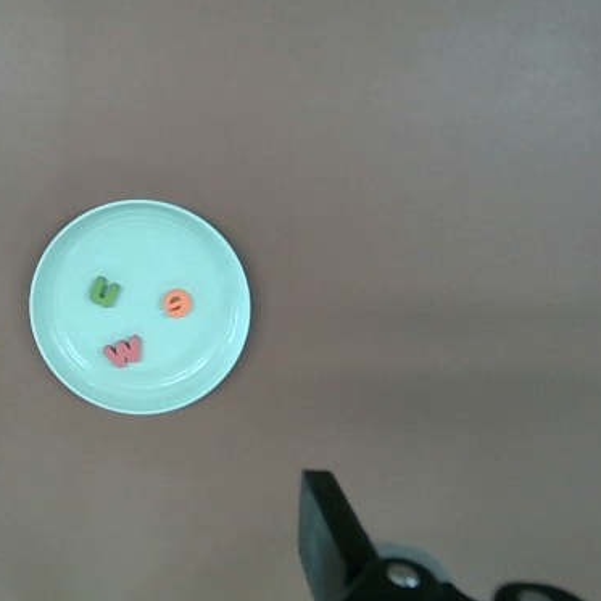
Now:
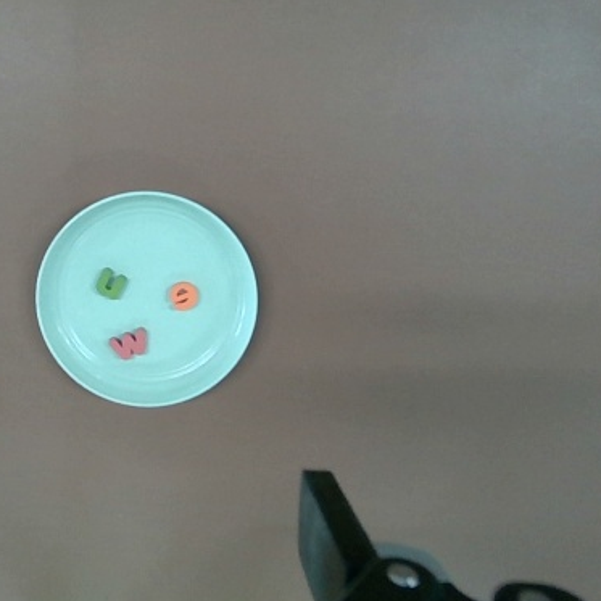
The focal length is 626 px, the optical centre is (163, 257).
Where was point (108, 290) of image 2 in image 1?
[102, 298]
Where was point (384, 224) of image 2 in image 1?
[375, 230]
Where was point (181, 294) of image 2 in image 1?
[174, 301]
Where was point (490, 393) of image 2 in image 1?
[485, 397]
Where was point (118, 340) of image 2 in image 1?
[112, 348]
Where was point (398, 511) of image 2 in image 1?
[395, 516]
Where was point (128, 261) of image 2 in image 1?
[121, 269]
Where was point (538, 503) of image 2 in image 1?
[535, 507]
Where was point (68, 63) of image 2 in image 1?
[59, 74]
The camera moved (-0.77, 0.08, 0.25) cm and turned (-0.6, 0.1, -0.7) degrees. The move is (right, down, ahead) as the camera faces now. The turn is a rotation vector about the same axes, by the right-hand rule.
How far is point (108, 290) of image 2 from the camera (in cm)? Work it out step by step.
In image 1: (102, 298)
Lens distortion: small
Corrected for the turn = (102, 298) rotated by (0.6, -0.1, 0.7) degrees = (100, 291)
Shift in x = 100 - 108 = -8 px, too small to triangulate
Depth by eye ≈ 57.3 cm
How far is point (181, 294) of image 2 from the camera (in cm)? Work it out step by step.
In image 1: (174, 301)
Lens distortion: small
Corrected for the turn = (174, 301) rotated by (0.6, -0.1, 0.7) degrees = (172, 295)
Shift in x = 172 - 181 = -9 px, too small to triangulate
Depth by eye ≈ 57.1 cm
